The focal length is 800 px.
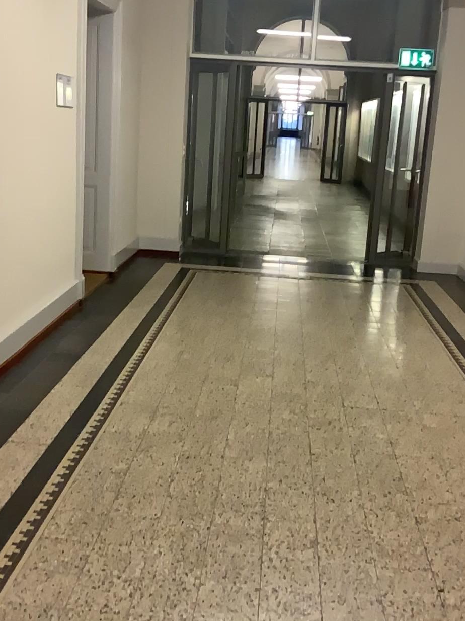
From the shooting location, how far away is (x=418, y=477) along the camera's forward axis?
3.60m

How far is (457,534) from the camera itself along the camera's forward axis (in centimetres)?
312

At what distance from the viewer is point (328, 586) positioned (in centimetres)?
273

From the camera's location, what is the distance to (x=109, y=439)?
3.80 meters

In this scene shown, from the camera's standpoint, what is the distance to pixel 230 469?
140 inches

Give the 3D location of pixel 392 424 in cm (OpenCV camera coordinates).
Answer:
(84, 59, 421)

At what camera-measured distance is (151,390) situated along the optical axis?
449cm

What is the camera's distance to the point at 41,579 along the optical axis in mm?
2669

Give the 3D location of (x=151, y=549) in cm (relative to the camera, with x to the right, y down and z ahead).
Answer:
(-29, 85, 289)

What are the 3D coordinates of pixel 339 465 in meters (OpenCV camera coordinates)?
(0.49, 0.70, 3.67)

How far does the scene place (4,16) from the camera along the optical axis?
429 centimetres

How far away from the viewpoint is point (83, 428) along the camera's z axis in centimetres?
391
